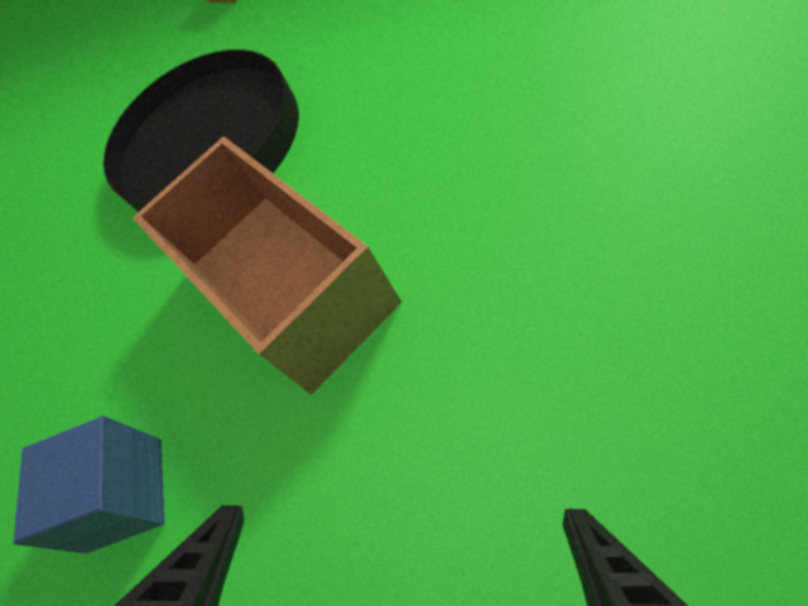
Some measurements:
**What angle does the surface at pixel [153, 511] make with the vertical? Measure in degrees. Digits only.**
0

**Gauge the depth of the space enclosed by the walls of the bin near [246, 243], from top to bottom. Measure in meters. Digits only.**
0.04

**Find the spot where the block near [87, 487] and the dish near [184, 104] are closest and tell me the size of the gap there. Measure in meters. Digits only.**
0.13

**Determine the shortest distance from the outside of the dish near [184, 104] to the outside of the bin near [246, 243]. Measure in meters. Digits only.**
0.01

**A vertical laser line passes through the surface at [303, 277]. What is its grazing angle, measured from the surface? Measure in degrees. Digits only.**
90

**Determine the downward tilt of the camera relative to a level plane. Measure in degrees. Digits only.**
57

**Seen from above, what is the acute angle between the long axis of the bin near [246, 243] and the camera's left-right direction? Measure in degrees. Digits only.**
46

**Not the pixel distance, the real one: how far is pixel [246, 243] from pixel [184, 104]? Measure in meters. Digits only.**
0.14

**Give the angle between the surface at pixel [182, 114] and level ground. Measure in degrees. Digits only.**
0

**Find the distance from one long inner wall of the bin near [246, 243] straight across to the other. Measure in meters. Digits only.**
0.05

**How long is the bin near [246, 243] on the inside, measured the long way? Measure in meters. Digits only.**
0.11

